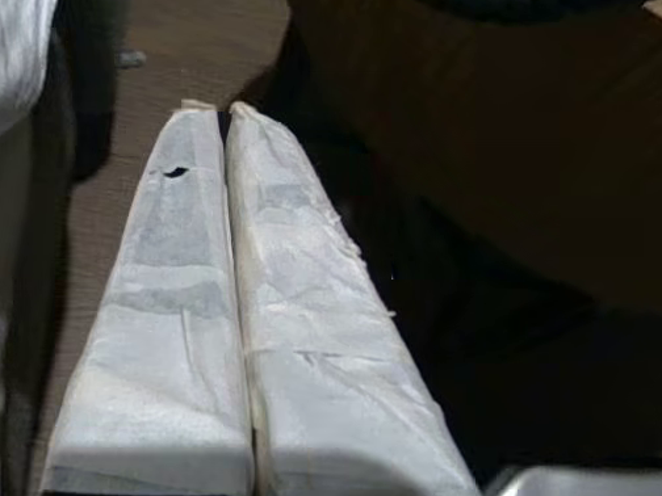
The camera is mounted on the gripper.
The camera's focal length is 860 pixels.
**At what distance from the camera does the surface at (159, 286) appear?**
9.1 cm.

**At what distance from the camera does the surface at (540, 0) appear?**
23.5 cm.

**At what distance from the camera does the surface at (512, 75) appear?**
28.9 cm.

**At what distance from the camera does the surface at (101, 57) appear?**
66.6 cm.

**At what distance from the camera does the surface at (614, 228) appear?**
33.0 cm.

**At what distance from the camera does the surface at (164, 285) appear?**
9.1 cm.

